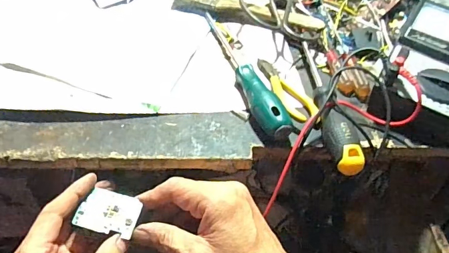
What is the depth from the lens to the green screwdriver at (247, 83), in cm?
42.6
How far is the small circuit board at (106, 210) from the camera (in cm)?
33.7
